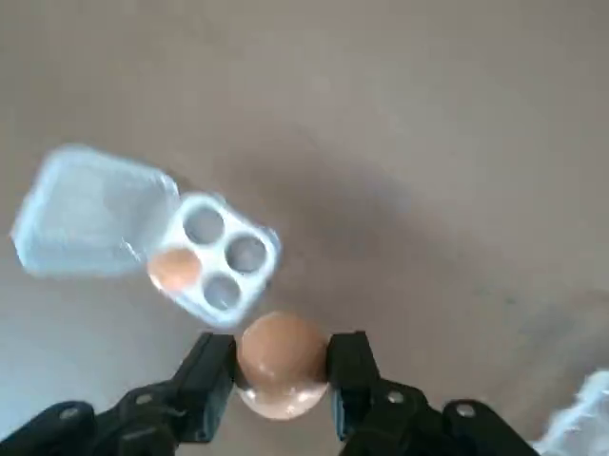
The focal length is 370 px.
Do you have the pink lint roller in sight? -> No.
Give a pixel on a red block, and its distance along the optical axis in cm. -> No red block visible.
